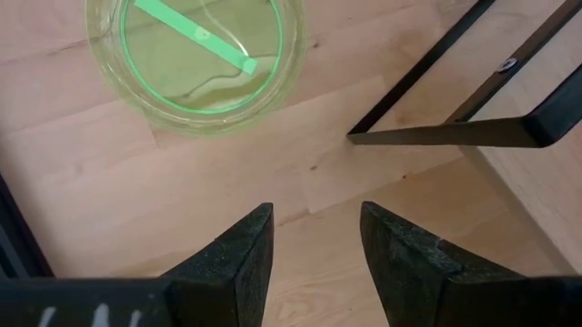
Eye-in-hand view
<question>Work out how the tool tip must move in its own frame to touch the green plate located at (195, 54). [inches] Round it.</question>
<answer>3 inches to the left; 2 inches up; 6 inches forward.</answer>
